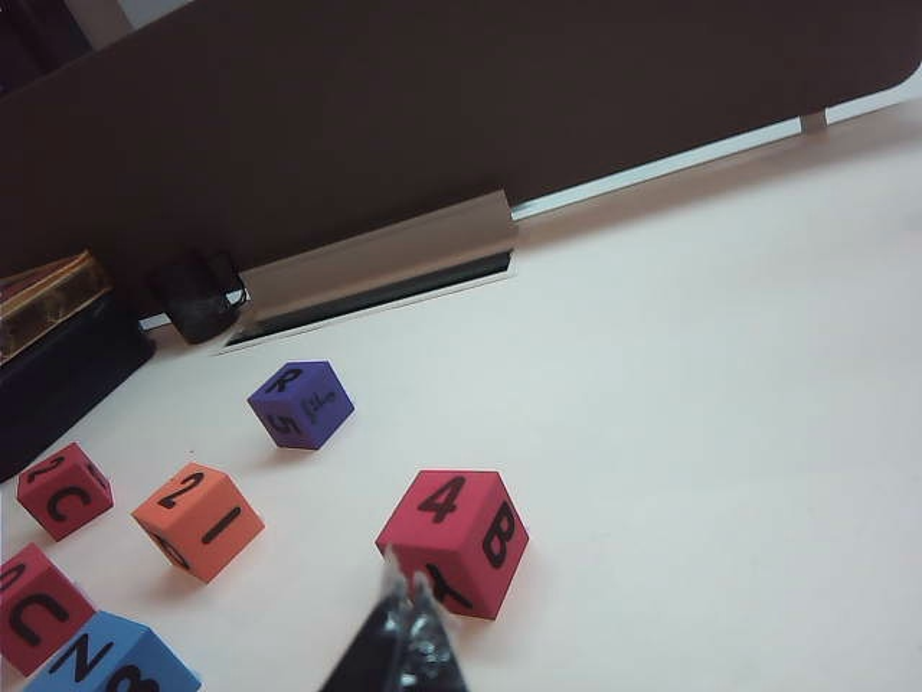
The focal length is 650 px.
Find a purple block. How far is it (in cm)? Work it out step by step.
Pixel: (303, 402)
Opposite edges: (266, 430), (339, 380)
Size in pixels = √((339 − 266)² + (430 − 380)²) = 88 px
Real size ≈ 7.0 cm
Distance = focal length × real size / size in pixels = 650 × 7.0 / 88 = 51.7 cm
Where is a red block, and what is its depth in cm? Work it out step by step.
Pixel: (455, 529)
Opposite edges: (404, 498), (515, 567)
Size in pixels = √((515 − 404)² + (567 − 498)²) = 131 px
Real size ≈ 6.7 cm
Distance = focal length × real size / size in pixels = 650 × 6.7 / 131 = 33.2 cm
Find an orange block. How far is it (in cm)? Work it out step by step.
Pixel: (199, 519)
Opposite edges: (168, 482), (233, 558)
Size in pixels = √((233 − 168)² + (558 − 482)²) = 100 px
Real size ≈ 6.8 cm
Distance = focal length × real size / size in pixels = 650 × 6.8 / 100 = 44.2 cm
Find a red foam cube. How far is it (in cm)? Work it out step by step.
Pixel: (62, 490)
Opposite edges: (43, 460), (83, 523)
Size in pixels = √((83 − 43)² + (523 − 460)²) = 75 px
Real size ≈ 6.5 cm
Distance = focal length × real size / size in pixels = 650 × 6.5 / 75 = 56.3 cm
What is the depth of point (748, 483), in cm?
33.1
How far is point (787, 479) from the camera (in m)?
0.325
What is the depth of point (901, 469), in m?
0.305
